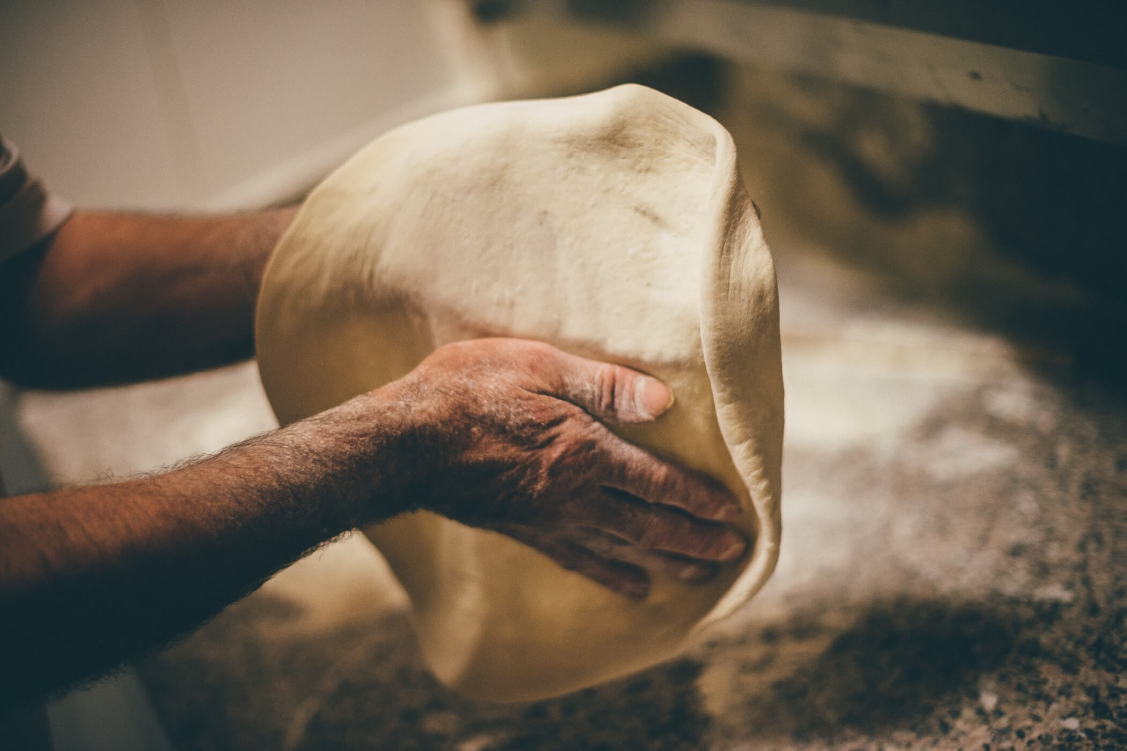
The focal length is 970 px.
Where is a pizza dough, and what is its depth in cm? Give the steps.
Position in the image: (564, 279)
Opposite edges: (505, 104), (600, 680)
Span in the image = √((600 - 505)² + (680 - 104)²) = 584 px
Physical span ≈ 29.0 cm
Depth = focal length × physical span / span in the image = 970 × 29.0 / 584 = 48.2 cm
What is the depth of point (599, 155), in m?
0.471
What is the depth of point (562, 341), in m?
0.478
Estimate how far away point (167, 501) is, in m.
0.398
